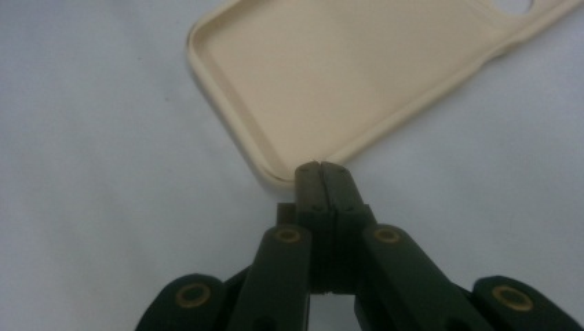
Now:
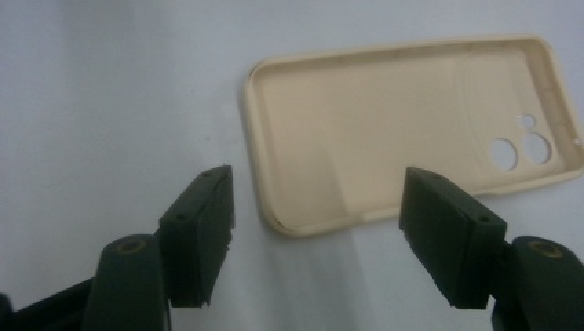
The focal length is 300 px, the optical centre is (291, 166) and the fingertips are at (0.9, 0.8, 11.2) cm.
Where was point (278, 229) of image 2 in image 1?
[281, 184]
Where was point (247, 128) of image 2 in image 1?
[210, 101]
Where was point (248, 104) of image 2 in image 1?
[199, 74]
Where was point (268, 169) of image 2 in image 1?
[247, 132]
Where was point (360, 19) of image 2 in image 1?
out of view
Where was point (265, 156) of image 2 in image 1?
[238, 121]
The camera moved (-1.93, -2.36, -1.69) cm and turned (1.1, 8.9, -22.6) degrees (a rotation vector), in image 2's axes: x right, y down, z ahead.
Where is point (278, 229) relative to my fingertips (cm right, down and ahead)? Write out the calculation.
Match in image 1: (281, 184)
Lens distortion: small
Corrected for the turn = (281, 184) rotated by (-1.1, -8.9, 22.6) degrees = (227, 175)
Parallax in y = 175 - 229 = -54 px
Pixels from centre = 175 - 166 = 9 px
Depth = (focal length * move down - pixels from centre * move ahead) / parallax = (300 * (-2.36) - 9 * (-1.69)) / (-54) = (-708 - (-15.21)) / (-54) = -692.79 / (-54) = 12.8 cm
Right of the camera = (x - centre x) * depth / focal length = (278 - 291) * 12.8 / 300 = -0.6 cm
Down from the camera = (y - centre y) * depth / focal length = (229 - 166) * 12.8 / 300 = 2.7 cm
Offset = (right, down, depth) - fingertips = (-0.6, 2.7, 12.8) - (0.9, 0.8, 11.2) = (-1.5, 1.9, 1.6) cm
Is that point where the fingertips would close? no
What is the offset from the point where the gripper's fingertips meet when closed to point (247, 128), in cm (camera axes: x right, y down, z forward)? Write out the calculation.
Match in image 1: (210, 101)
Lens distortion: small
Corrected for the turn = (210, 101) rotated by (-1.1, -8.9, 22.6) degrees = (192, 67)
Parallax in y = 67 - 128 = -61 px
Pixels from centre = 67 - 166 = -99 px
Depth = (focal length * move down - pixels from centre * move ahead) / parallax = (300 * (-2.36) - (-99) * (-1.69)) / (-61) = (-708 - 167.31) / (-61) = -875.31 / (-61) = 14.3 cm
Right of the camera = (x - centre x) * depth / focal length = (247 - 291) * 14.3 / 300 = -2.1 cm
Down from the camera = (y - centre y) * depth / focal length = (128 - 166) * 14.3 / 300 = -1.8 cm
Offset = (right, down, depth) - fingertips = (-2.1, -1.8, 14.3) - (0.9, 0.8, 11.2) = (-3.0, -2.6, 3.1) cm
Is that point where the fingertips would close? no
